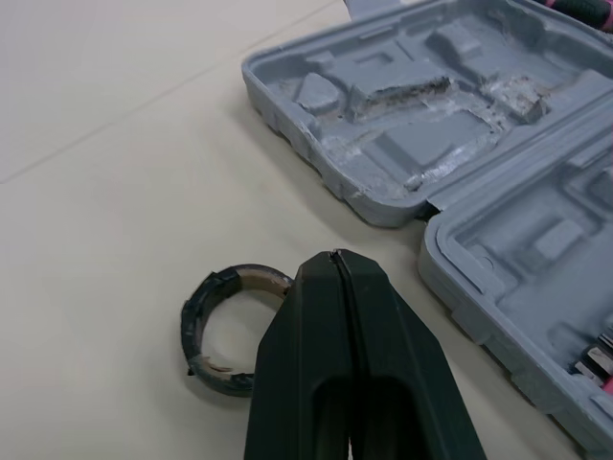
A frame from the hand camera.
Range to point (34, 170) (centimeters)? 18.7 centimeters
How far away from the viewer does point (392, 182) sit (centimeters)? 17.5 centimeters
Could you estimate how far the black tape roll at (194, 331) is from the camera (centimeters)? 12.7 centimeters
